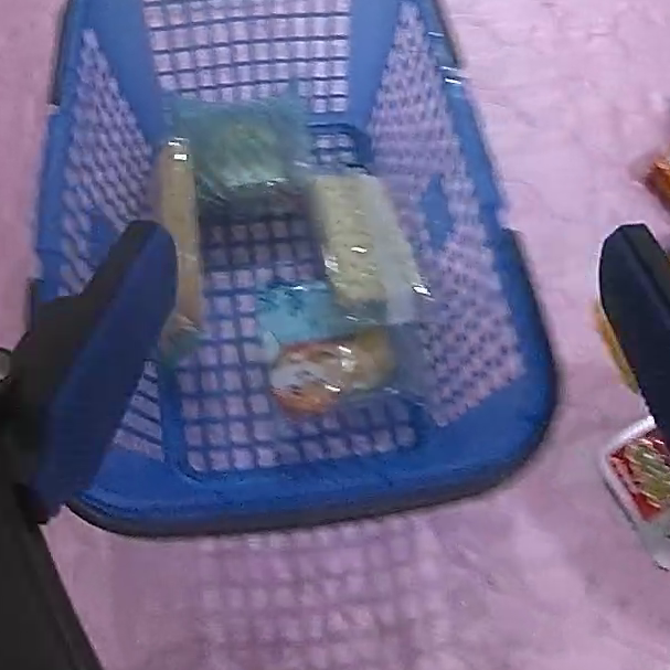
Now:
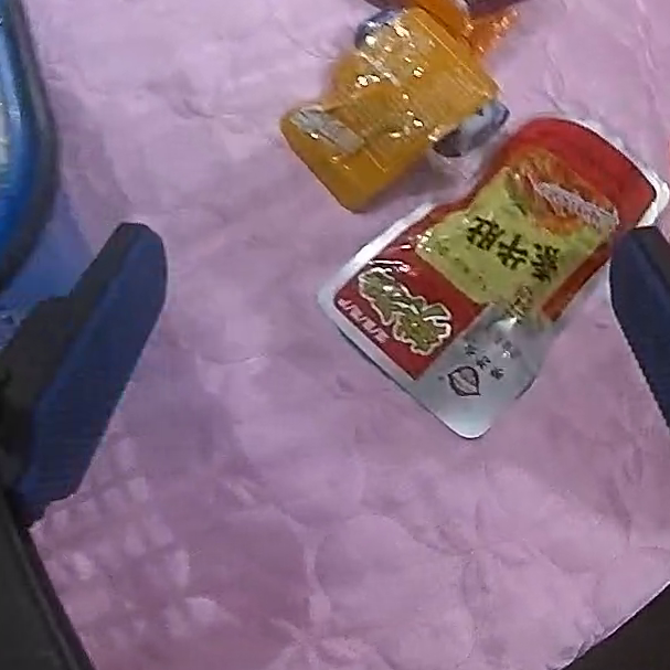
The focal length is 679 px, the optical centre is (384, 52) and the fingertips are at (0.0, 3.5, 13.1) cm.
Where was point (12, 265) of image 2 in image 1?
[505, 475]
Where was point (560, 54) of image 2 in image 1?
out of view
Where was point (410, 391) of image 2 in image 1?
[638, 530]
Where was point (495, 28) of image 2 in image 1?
out of view
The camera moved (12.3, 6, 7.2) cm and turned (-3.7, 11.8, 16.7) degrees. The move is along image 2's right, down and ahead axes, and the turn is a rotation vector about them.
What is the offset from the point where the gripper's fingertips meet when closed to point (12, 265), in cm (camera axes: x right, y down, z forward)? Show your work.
In image 1: (505, 475)
Lens distortion: too large to triangulate
Depth ≈ 13.2 cm
Right of the camera ≈ -8.4 cm
Down from the camera ≈ 4.8 cm
Offset = (right, down, depth) − fingertips = (-8.4, 4.8, 13.2) − (0.0, 3.5, 13.1) = (-8.4, 1.3, 0.1) cm
Would the fingertips close on that exact spot? no
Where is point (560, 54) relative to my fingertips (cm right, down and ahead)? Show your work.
In image 1: out of view, so can't triangulate
Depth ≈ 34.3 cm
Right of the camera ≈ 9.1 cm
Down from the camera ≈ 0.1 cm
Offset = (right, down, depth) − fingertips = (9.1, 0.1, 34.3) − (0.0, 3.5, 13.1) = (9.1, -3.4, 21.2) cm
Would the fingertips close on that exact spot? no
